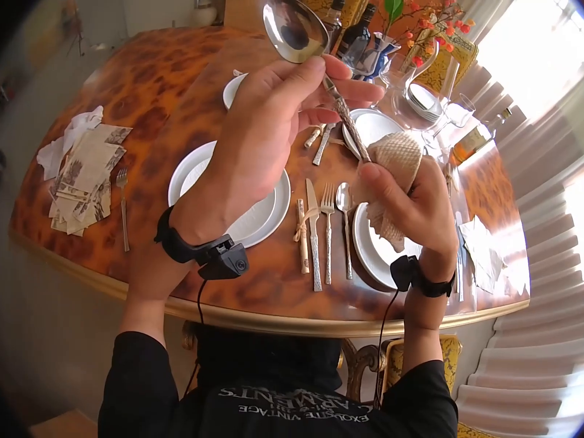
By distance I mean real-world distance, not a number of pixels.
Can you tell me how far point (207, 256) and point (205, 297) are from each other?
181mm

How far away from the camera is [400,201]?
177 mm

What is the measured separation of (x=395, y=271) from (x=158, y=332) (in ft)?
1.077

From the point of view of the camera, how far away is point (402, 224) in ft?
0.601

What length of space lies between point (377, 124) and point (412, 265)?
0.408m

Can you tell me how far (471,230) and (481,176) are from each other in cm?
34.0

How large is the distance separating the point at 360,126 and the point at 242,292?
1.528ft

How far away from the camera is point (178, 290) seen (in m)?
0.345

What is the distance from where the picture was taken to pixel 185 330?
0.568 m

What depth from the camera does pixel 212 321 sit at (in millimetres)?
354

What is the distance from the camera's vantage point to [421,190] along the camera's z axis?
17.0 cm

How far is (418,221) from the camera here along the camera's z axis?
0.575 ft

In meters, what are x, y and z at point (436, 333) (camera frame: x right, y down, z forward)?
(0.257, 0.206, 0.303)

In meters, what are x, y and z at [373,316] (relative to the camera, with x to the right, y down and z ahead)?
(0.160, 0.193, 0.396)

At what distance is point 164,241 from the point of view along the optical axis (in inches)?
7.58

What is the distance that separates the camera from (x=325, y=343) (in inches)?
21.77

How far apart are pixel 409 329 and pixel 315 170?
1.255 ft

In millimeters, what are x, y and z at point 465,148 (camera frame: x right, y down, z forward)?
(610, -254, 589)
